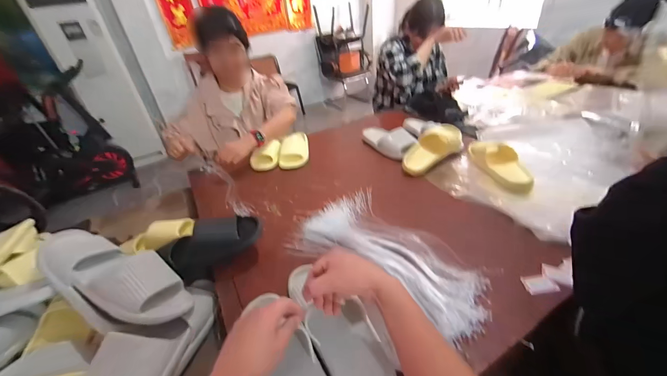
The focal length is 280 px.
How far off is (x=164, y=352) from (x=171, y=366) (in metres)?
0.052

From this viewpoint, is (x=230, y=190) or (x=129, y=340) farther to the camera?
(x=230, y=190)

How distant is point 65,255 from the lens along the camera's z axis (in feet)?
1.707

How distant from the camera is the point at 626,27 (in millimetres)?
1234

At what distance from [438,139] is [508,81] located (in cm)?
110.7

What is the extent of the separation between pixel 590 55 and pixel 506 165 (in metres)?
1.326

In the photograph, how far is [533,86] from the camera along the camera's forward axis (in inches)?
63.16

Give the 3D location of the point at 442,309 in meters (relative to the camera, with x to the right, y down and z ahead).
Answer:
(0.190, 0.212, 0.490)

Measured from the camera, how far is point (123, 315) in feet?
1.580

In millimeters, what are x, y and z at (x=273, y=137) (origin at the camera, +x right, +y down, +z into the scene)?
(-224, -189, 1046)

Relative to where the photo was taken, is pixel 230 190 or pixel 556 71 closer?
pixel 230 190

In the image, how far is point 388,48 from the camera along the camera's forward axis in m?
1.427

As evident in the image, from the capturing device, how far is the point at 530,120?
1.119 metres

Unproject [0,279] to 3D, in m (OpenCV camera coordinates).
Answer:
(-0.713, 0.196, 0.603)

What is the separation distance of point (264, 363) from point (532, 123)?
124.1 centimetres

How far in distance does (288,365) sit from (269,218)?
41.0 cm

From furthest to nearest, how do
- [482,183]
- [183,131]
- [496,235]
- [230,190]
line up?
[183,131]
[230,190]
[482,183]
[496,235]

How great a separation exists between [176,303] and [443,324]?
0.496 meters

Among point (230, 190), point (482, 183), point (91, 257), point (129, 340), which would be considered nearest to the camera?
point (129, 340)

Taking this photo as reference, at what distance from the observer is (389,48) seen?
1.425m

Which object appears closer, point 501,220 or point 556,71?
point 501,220

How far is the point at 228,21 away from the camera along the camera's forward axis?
94.3 centimetres

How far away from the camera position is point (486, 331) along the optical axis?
0.471 m
